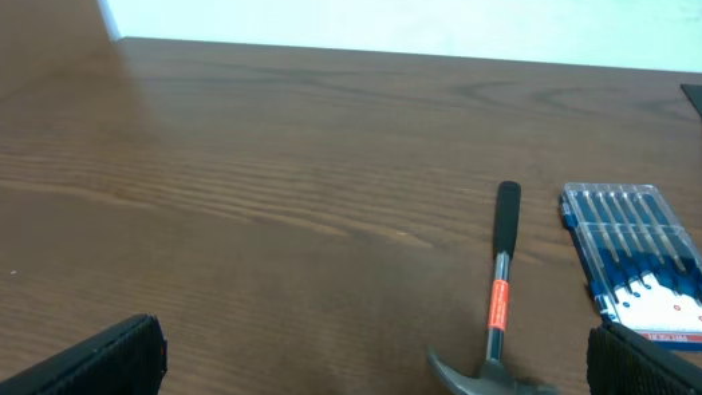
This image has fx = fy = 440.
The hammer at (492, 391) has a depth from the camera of 0.211 meters.
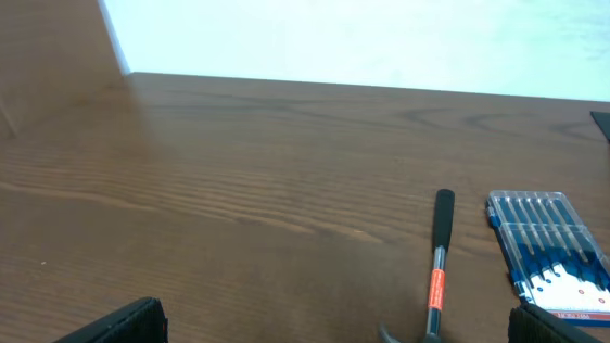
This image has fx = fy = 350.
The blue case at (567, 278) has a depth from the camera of 0.265 meters.
